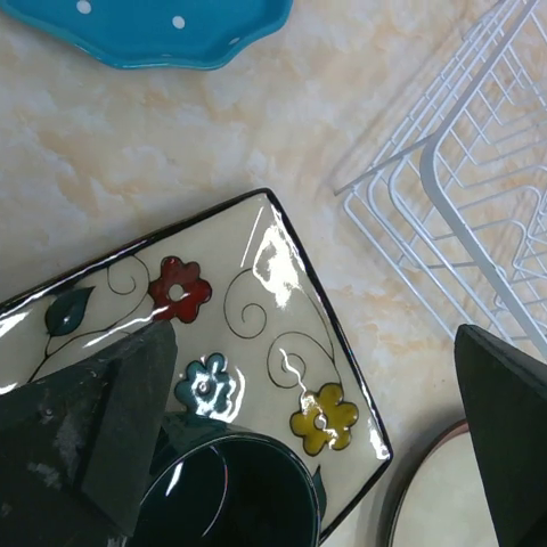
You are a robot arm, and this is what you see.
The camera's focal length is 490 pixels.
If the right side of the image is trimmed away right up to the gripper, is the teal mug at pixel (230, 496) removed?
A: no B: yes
A
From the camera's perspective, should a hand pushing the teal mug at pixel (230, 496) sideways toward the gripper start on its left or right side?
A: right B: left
B
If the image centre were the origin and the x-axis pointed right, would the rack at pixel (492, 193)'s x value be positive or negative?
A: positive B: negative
A
